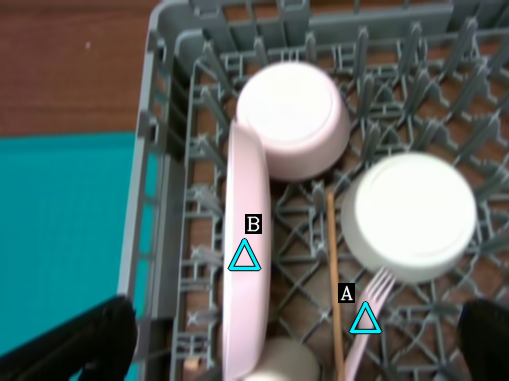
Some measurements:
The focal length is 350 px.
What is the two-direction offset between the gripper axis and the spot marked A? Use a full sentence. For a straight-on approach to the spot marked A, shift the end effector 5.4 cm to the right and 13.8 cm down.
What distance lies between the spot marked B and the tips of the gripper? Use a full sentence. From the end effector fingertips to the spot marked B it is 8.3 cm.
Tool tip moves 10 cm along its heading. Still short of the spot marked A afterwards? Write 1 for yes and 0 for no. 1
